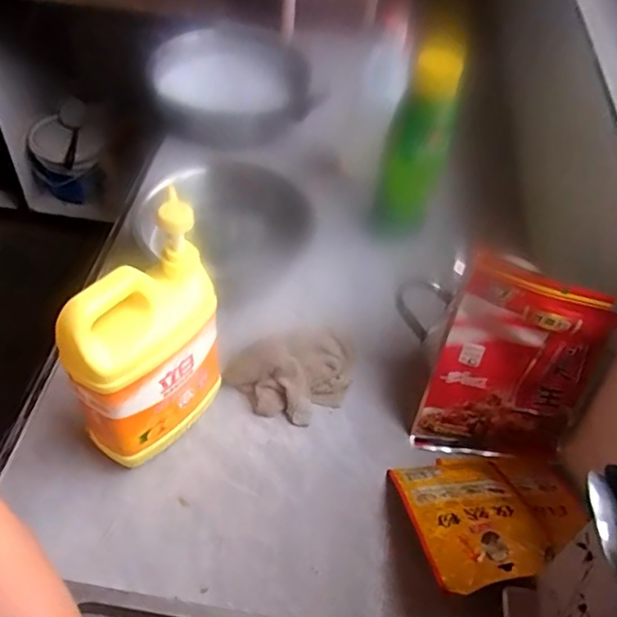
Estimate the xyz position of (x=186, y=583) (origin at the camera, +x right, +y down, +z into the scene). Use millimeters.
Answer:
(-115, 261, 510)

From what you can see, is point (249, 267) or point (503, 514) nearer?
point (503, 514)

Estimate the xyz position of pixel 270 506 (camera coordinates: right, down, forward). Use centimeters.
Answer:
(-4.0, 20.7, 57.6)

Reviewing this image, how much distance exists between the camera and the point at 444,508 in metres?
0.545

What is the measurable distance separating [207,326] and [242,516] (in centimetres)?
19.6

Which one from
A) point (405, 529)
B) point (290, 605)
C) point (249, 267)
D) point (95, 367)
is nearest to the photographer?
point (95, 367)

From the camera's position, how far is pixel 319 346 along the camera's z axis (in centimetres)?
68.7

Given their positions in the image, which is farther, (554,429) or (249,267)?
(249,267)

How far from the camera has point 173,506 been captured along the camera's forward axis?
56.2cm

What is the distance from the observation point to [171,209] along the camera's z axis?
18.68 inches

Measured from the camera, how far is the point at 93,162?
6.041ft

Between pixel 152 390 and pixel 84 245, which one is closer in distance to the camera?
pixel 152 390

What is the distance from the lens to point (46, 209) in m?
1.992

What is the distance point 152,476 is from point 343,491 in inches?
8.01

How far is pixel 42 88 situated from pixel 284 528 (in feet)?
6.326

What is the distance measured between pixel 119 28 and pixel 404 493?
179.2cm

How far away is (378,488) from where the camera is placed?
602 millimetres

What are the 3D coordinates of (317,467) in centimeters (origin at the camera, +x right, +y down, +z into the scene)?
(1.0, 17.5, 61.5)

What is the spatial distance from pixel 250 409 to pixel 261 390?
0.082 feet

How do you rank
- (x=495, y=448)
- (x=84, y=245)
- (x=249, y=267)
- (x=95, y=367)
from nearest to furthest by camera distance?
1. (x=95, y=367)
2. (x=495, y=448)
3. (x=249, y=267)
4. (x=84, y=245)

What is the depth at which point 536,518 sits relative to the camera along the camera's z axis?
539mm

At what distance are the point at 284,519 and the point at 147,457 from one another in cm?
15.4

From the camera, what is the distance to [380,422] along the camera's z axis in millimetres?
662
